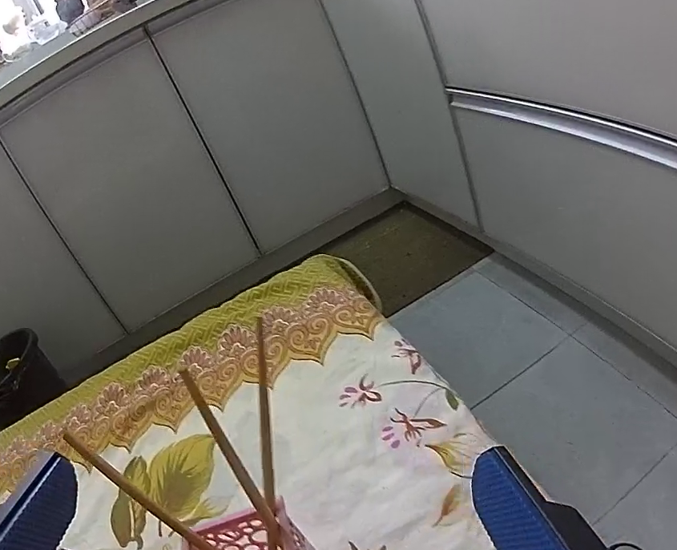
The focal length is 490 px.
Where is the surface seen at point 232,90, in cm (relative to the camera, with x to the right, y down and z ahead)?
(-23.4, -43.1, 107.4)

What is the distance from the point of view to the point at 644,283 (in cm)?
64.4

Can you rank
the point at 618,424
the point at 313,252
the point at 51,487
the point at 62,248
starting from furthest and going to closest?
the point at 313,252 > the point at 62,248 > the point at 618,424 > the point at 51,487

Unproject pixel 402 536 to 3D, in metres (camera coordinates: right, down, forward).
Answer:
(0.055, 0.199, 0.342)

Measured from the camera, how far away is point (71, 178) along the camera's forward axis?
98.3cm

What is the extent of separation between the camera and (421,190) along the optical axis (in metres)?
1.214

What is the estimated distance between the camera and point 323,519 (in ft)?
1.243

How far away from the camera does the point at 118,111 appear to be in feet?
3.208

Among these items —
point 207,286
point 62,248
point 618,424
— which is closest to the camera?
point 618,424

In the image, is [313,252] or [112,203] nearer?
[112,203]

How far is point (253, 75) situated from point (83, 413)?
83.9cm

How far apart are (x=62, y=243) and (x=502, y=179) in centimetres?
96.3

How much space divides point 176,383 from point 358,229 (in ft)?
2.935

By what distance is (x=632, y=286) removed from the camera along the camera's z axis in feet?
2.212

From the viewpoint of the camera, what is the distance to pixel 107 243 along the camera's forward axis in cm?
108.0

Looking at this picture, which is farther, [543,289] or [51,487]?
[543,289]

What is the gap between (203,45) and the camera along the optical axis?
1.003m

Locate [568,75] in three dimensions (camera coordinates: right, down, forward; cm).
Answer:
(32.0, -27.5, 58.7)

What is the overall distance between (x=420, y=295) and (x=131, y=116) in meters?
0.755

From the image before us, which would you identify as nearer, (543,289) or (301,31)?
(543,289)

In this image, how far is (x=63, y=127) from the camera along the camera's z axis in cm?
93.3

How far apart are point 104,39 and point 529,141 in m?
0.862

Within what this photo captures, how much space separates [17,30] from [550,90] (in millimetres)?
1576
